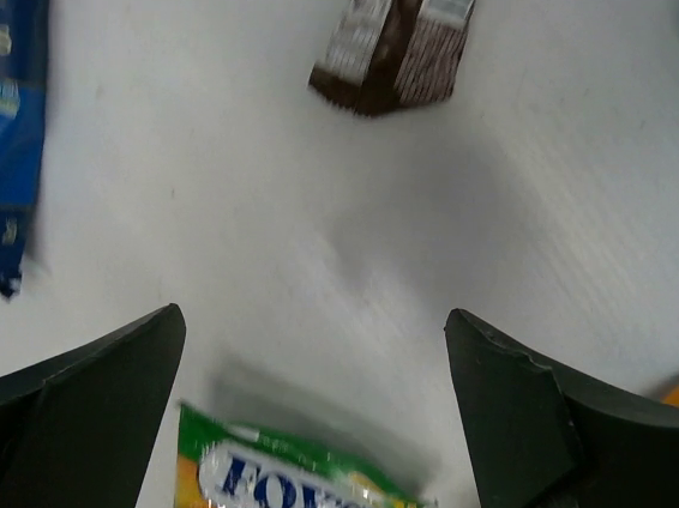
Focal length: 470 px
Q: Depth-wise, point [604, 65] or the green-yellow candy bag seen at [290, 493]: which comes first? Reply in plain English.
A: Point [604, 65] is closer.
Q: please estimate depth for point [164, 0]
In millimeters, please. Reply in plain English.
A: Roughly 230 millimeters.
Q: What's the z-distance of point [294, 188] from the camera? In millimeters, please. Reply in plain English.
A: Somewhere near 230 millimeters.
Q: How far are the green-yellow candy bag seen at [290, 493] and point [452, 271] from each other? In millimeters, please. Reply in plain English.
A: That's roughly 135 millimeters.
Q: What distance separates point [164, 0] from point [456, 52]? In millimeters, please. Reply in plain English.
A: Approximately 145 millimeters.
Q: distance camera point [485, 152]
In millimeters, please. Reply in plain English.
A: It's roughly 205 millimeters from the lens.
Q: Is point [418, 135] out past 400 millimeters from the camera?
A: No
